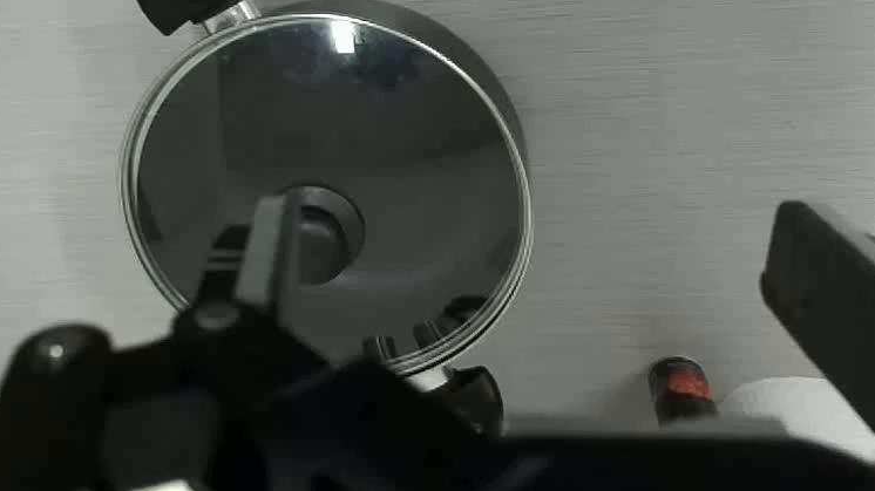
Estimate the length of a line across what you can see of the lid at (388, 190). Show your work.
Actual size ≈ 23.8 cm
Edge pixels: (143, 108), (527, 237)
Size in the image = √((527 − 143)² + (237 − 108)²) = 405 px
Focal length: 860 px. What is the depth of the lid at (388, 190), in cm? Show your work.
Distance = focal length × actual size / size in the image = 860 × 23.8 / 405 = 50.5 cm
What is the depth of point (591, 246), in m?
0.611
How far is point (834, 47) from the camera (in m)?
0.537
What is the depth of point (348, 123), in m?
0.506
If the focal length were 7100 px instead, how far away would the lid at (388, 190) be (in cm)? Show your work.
Distance = focal length × actual size / size in the image = 7100 × 23.8 / 405 = 417.2 cm
